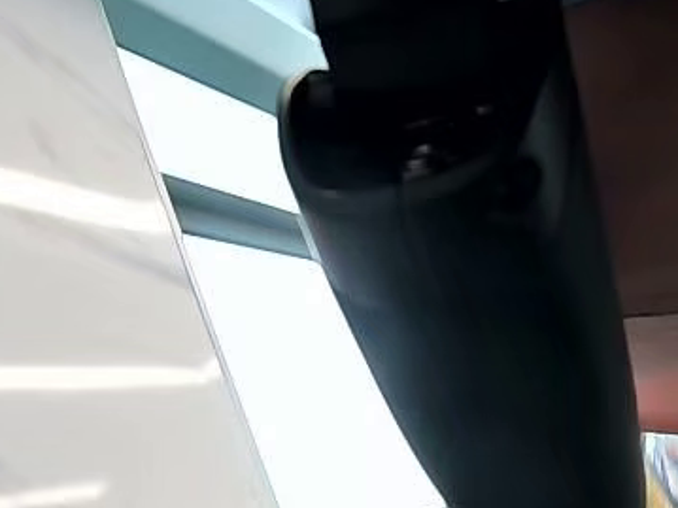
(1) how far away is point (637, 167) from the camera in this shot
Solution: About 65 mm from the camera.
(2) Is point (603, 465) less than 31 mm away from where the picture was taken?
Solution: No.
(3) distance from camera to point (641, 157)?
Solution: Maybe 65 mm.
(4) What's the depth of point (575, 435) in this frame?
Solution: 72 mm.
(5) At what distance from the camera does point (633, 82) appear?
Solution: Roughly 64 mm from the viewpoint.
